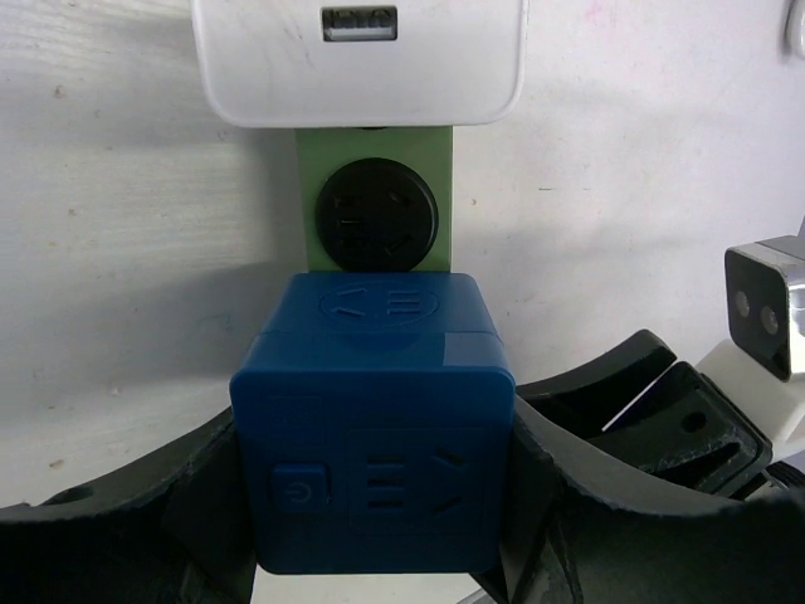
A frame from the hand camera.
**Up or down: where is the green socket strip at pixel (325, 150) in the image relative to the blue cube plug at pixel (372, 389)?**
up

**Based on the photo, is the blue cube plug at pixel (372, 389) narrow enough to grip with fingers that open to 100 millimetres?**
yes

**To be at the blue cube plug at pixel (372, 389), must the black round socket at pixel (375, 206) go farther from the camera or closer to it?**
closer

**In the image, to move the blue cube plug at pixel (372, 389) to the white adapter at pixel (286, 63), is the direction down or up?**
up

